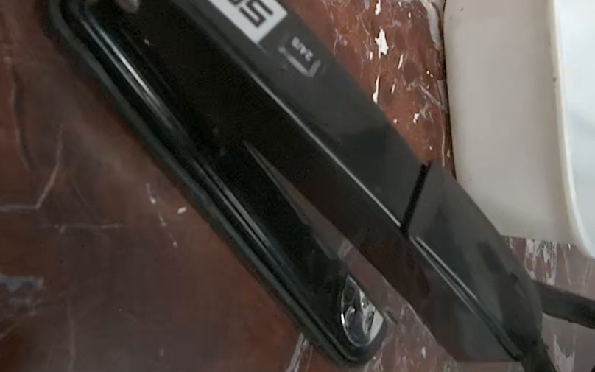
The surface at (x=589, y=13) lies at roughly 343 mm from the camera.
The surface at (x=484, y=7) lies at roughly 232 mm from the camera.
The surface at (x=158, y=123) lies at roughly 130 mm from the camera.
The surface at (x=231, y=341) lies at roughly 158 mm from the camera.
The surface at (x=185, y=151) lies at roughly 135 mm from the camera.
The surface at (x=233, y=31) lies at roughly 106 mm from the camera.
